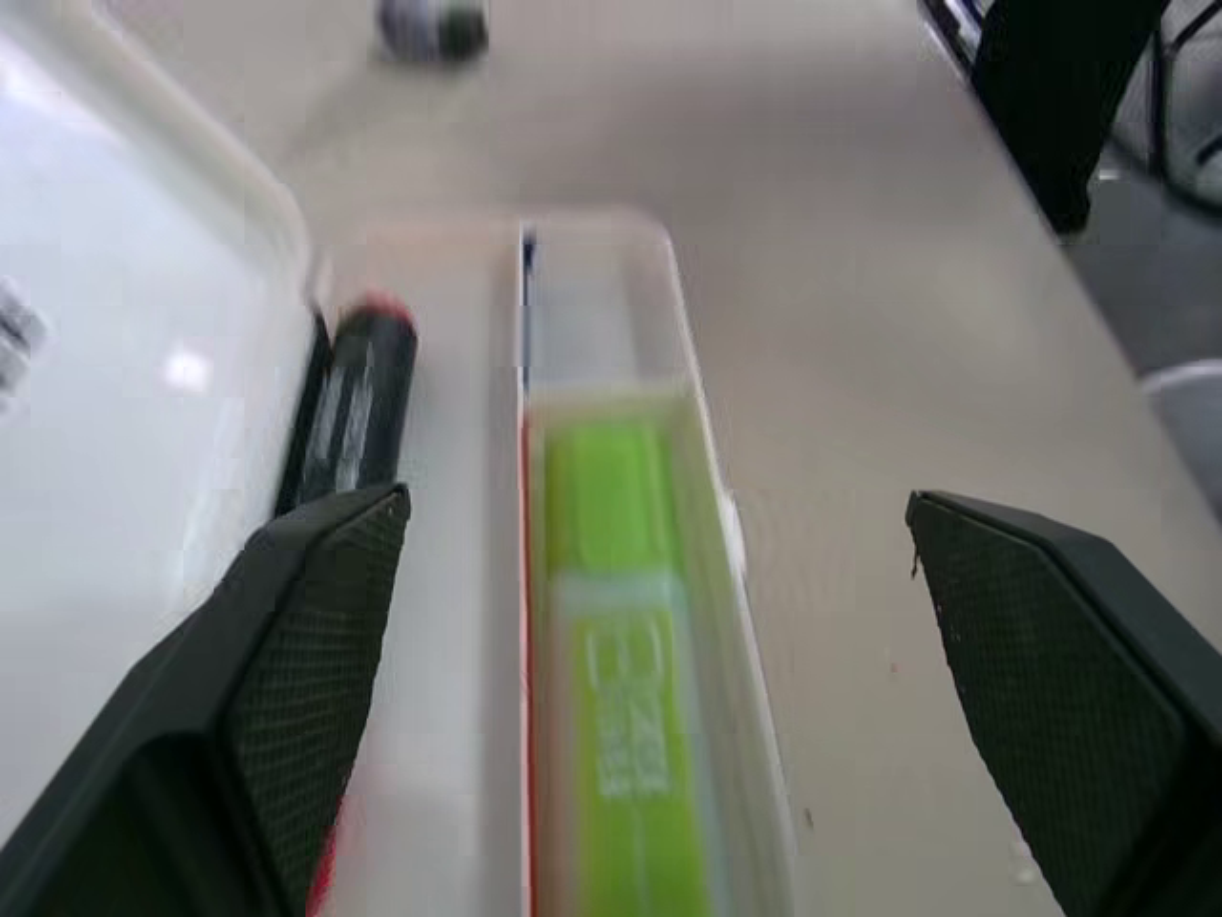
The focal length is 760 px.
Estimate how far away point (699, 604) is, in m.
0.14
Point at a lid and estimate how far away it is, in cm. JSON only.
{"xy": [155, 249], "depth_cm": 15.2}
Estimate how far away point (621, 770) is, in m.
0.12
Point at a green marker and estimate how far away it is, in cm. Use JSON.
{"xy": [631, 788], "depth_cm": 11.8}
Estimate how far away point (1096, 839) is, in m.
0.07
